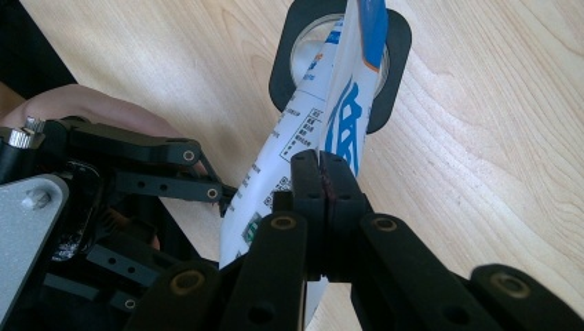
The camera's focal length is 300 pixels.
Between the small round cup at 309,55 and the surface at 54,268, how far is it (cm)? No need to be exact. Leave out the unit. -> 17
I want to know how far the surface at 336,265 is from the camera. Give it in cm. No need to be exact. Leave out the unit. -> 8
Depth estimate for the small round cup at 309,55, please. Give it in cm. No need to be exact. Leave out the unit. -> 18
what is distance of the surface at 462,79 to the camera
Give it in cm. No need to be exact. Leave out the unit. -> 25
Could you work out the distance between the surface at 137,188 and the surface at 212,28 (cm)? No need to be exact. Leave out the unit. -> 17
